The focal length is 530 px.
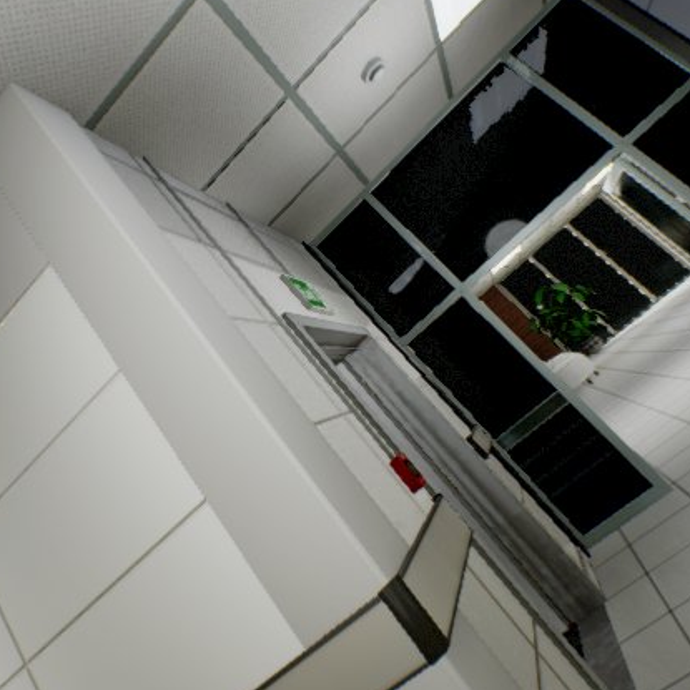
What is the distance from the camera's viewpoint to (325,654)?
4.63ft

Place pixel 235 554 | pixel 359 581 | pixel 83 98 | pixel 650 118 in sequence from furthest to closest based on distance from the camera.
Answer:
pixel 650 118
pixel 83 98
pixel 235 554
pixel 359 581

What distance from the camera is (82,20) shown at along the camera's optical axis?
5.97 ft

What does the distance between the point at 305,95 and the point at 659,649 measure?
3.36 metres

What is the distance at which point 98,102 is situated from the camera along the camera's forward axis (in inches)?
84.7

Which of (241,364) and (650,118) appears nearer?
(241,364)

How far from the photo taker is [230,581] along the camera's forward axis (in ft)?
5.06

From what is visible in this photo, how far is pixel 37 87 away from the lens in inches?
74.7

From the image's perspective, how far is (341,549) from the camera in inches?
56.2

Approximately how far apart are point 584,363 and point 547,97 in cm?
803

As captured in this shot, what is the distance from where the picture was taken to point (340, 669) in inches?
55.1

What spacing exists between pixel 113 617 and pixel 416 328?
3473mm

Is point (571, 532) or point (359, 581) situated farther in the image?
point (571, 532)

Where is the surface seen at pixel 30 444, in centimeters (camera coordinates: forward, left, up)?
(177, 111, -35)

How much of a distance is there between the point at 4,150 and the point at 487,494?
10.9 feet

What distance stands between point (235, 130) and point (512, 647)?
107 inches

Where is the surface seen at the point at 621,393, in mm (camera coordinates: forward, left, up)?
(8522, -3956, -649)

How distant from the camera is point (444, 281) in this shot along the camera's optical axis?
467 cm

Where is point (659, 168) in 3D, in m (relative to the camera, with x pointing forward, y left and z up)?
(4.23, -2.31, 1.34)

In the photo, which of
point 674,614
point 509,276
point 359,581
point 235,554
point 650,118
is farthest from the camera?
point 509,276

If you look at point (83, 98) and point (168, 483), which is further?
point (83, 98)

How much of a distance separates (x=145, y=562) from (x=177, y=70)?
6.83ft

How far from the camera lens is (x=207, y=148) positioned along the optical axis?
2899 millimetres
